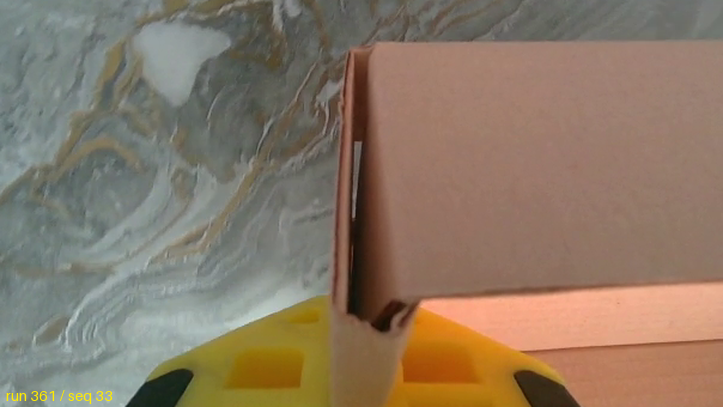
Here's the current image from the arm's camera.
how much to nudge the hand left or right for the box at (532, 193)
1.9 cm right
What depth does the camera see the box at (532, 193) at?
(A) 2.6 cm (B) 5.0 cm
(B)
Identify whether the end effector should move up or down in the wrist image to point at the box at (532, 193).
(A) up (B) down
(A)
